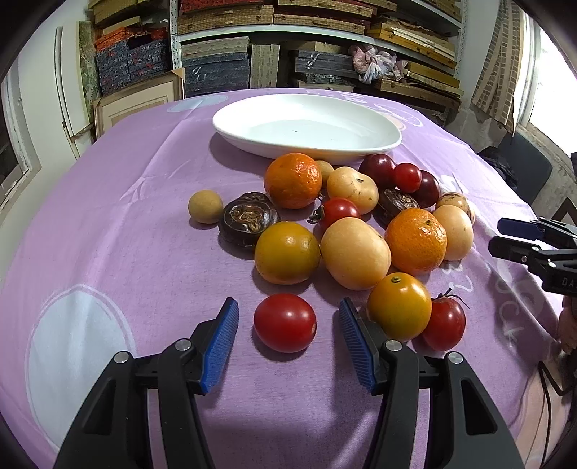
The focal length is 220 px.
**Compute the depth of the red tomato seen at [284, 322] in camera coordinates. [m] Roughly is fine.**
0.10 meters

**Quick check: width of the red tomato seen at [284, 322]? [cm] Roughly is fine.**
3 centimeters

